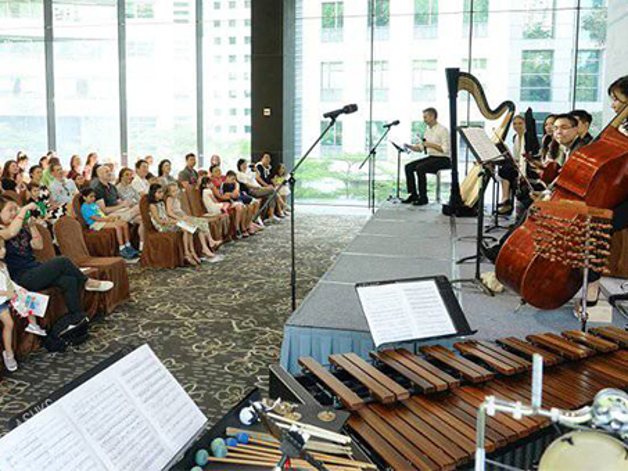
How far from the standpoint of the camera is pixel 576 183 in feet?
13.0

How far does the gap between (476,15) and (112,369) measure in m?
12.3

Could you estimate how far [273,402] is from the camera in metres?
2.21

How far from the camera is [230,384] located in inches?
180

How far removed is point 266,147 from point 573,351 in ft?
36.5

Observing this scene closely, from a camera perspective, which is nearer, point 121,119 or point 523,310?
point 523,310

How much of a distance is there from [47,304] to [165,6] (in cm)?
1000

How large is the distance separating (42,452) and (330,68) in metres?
12.9

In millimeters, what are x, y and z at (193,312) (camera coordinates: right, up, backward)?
(-1106, -706, -6326)

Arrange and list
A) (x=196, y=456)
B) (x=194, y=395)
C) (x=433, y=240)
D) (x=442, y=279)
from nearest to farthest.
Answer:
(x=196, y=456) < (x=442, y=279) < (x=194, y=395) < (x=433, y=240)

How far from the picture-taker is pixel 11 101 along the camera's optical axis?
1411 centimetres

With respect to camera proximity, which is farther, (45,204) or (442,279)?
(45,204)

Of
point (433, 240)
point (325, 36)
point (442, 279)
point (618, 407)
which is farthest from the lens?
point (325, 36)

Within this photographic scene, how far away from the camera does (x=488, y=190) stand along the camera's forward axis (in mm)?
12734

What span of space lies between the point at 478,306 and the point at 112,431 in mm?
3166

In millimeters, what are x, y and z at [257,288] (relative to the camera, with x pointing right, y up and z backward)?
(-597, -560, -7251)

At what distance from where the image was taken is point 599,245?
4347mm

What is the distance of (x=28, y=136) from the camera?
562 inches

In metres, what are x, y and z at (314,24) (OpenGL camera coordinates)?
(0.00, 4.24, -13.89)

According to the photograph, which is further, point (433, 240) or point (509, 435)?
point (433, 240)

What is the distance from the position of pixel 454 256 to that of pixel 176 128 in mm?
9319

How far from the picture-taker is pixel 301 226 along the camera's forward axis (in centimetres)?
1176

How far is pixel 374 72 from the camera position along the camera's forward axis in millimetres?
13583
